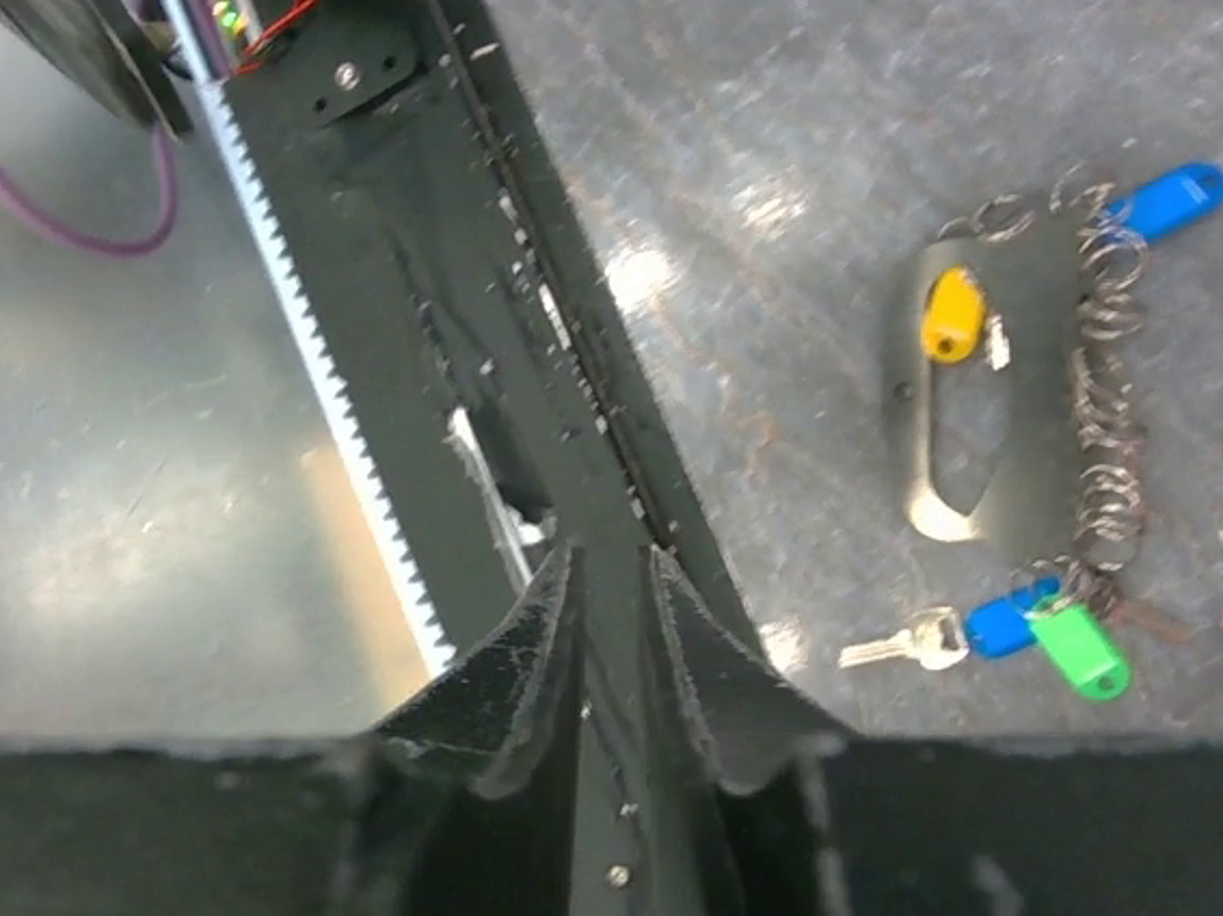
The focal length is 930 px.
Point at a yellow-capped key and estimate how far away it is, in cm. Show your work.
Position in the image: (953, 307)
Opposite edges: (942, 361), (968, 272)
Size in pixels = sqrt((968 - 942)**2 + (361 - 272)**2) = 93 px
Actual size ~ 3.8 cm
Distance = focal length * actual size / size in pixels = 930 * 3.8 / 93 = 38.0 cm
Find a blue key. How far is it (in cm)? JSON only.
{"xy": [1189, 189], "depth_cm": 35.7}
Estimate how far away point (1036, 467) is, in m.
0.38
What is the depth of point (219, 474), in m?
0.48
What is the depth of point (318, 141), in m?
0.46
